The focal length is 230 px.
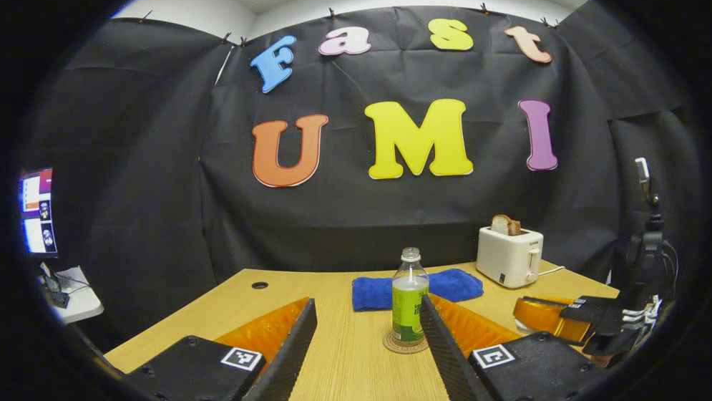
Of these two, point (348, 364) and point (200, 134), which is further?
point (200, 134)

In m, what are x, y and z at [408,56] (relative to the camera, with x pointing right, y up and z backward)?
(0.182, 0.595, -0.654)

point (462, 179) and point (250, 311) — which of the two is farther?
point (462, 179)

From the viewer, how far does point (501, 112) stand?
0.600 m

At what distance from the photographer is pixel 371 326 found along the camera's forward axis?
0.374m

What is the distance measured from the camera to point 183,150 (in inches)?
25.56

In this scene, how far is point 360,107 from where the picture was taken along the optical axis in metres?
0.684

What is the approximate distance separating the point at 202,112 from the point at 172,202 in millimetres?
429

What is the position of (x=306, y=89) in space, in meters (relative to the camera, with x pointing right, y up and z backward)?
(-0.186, 0.465, -0.730)

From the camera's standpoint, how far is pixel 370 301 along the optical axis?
0.462m

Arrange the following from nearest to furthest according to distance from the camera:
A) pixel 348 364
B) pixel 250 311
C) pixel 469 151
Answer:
pixel 348 364
pixel 250 311
pixel 469 151

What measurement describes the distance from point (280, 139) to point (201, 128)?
0.377 metres

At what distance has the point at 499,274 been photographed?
485 millimetres

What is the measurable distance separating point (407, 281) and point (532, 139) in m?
0.698

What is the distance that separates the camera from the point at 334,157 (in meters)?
0.696

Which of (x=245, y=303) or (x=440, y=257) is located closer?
(x=245, y=303)

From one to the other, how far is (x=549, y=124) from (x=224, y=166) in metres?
1.206

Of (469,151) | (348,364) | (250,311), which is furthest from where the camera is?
(469,151)

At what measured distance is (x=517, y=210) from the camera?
622mm

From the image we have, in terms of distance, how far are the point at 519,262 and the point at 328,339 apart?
0.479 meters

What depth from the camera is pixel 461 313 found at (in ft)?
0.347

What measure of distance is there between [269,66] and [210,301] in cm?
99.2

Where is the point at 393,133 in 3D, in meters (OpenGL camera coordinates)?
(0.113, 0.234, -0.661)
